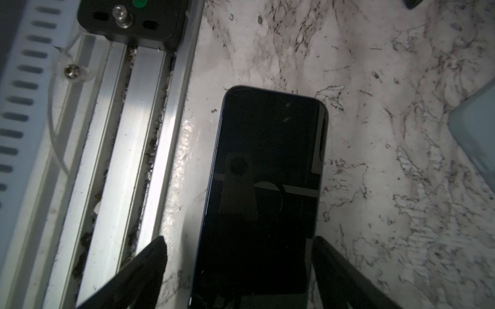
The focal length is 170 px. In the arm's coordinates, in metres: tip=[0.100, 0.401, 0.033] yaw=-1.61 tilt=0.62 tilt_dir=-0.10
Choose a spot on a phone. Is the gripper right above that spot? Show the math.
Phone: pixel (253, 266)
Going straight down, the gripper lands at: (238, 240)
Offset right in the picture ~ 0.009 m
Offset up in the picture ~ -0.015 m
Picture right, in the arm's axes = (cos(yaw), sin(yaw)) = (cos(-1.61), sin(-1.61)) = (-0.039, -0.999)
Picture up, in the arm's axes = (-sin(yaw), cos(yaw)) = (0.999, -0.039)
Move = offset right * picture right + offset up * picture up = 0.009 * (-0.039, -0.999) + (-0.015) * (0.999, -0.039) = (-0.015, -0.008) m
Goal = tip + move = (0.100, 0.401) + (-0.015, -0.008) = (0.085, 0.393) m
Distance to move = sqrt((-0.015)**2 + (-0.008)**2) = 0.017 m
Lined up (within 0.02 m)? 0.017 < 0.02, so yes
